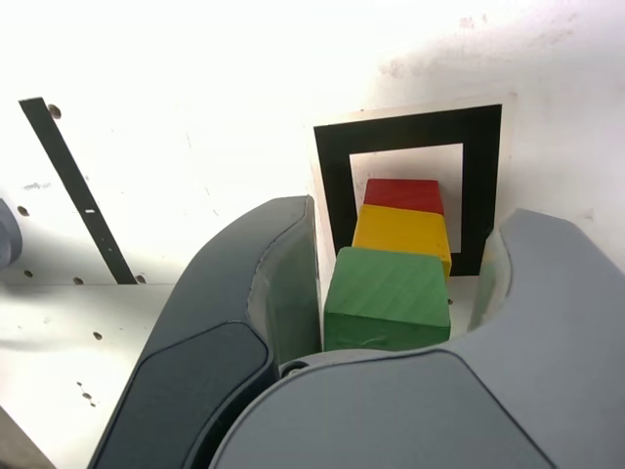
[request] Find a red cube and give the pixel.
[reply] (402, 193)
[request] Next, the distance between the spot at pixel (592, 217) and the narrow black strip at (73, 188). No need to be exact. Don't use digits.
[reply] Three hundred thirty-four millimetres
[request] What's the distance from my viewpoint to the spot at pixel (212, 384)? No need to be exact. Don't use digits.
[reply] Sixty-four millimetres
